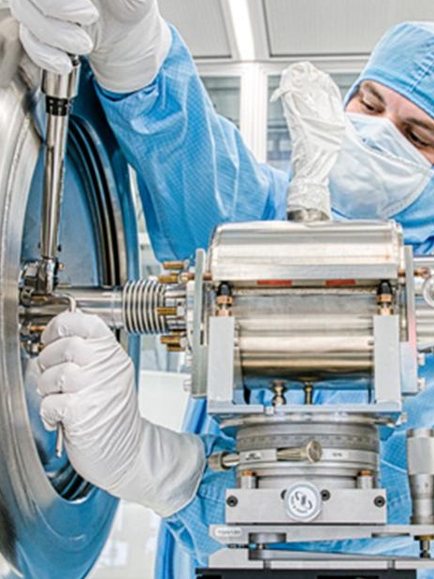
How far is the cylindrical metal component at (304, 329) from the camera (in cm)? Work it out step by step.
Opposite edges: (235, 334), (373, 336)
Real size ≈ 13.0 cm
Size in pixels = √((373 - 235)² + (336 - 334)²) = 138 px
Focal length ≈ 870 px
Distance from the camera = focal length · real size / size in pixels = 870 · 13.0 / 138 = 82.0 cm
